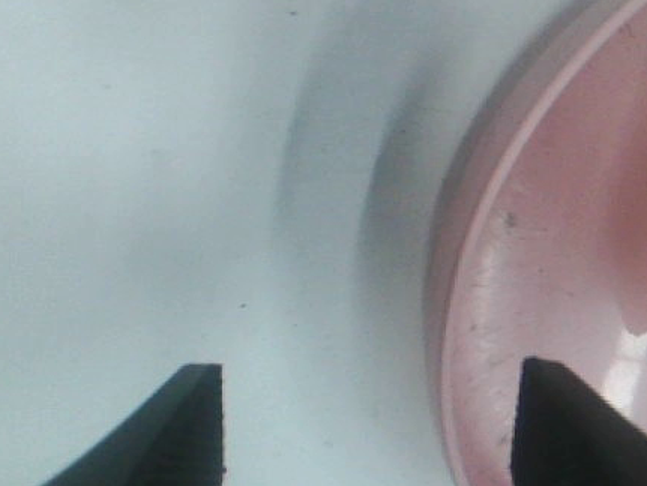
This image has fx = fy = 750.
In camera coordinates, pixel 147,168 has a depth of 17.0 cm.
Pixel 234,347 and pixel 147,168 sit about 5.0 cm from each other.
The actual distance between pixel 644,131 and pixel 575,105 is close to 2.6 cm.
